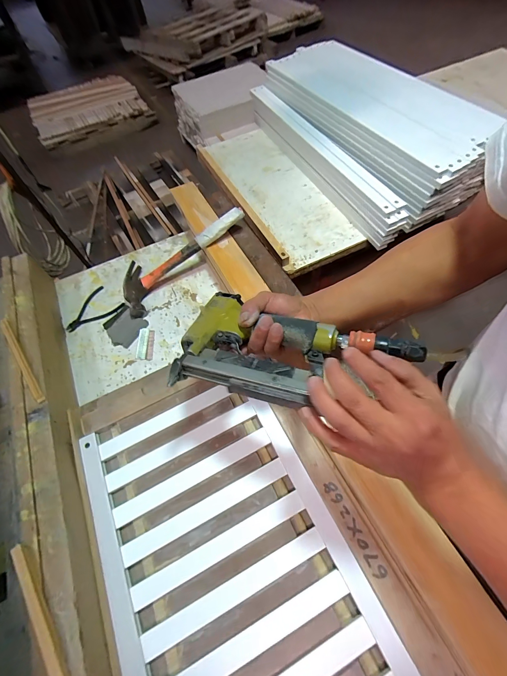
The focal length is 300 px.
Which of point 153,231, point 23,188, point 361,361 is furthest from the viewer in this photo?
point 153,231

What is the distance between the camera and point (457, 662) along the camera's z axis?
0.30m

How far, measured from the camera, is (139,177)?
1.92m

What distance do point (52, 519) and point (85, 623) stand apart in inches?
4.43

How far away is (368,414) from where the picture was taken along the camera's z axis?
223mm

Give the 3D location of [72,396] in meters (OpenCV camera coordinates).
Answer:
(-0.301, 0.097, 0.493)

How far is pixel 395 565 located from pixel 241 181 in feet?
2.76

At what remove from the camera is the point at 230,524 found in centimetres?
37.8

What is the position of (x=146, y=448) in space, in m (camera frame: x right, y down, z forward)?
(-0.156, 0.161, 0.433)

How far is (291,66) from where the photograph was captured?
873mm

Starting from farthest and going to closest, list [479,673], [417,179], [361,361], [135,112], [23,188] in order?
[135,112] → [23,188] → [417,179] → [479,673] → [361,361]

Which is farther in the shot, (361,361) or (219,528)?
(219,528)

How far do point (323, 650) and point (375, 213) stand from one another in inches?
27.32

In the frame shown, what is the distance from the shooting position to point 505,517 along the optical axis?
21.8 centimetres

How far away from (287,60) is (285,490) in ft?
3.68

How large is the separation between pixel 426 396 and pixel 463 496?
78 millimetres

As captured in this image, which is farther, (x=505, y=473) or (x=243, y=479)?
(x=243, y=479)

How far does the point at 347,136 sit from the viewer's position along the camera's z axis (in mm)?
713

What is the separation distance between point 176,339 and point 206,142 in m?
1.86

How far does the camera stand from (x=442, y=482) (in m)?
0.23

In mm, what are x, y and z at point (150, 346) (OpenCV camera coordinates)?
(-192, 16, 552)

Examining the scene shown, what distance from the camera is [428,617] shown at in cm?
31.3

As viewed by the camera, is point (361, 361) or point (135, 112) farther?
point (135, 112)
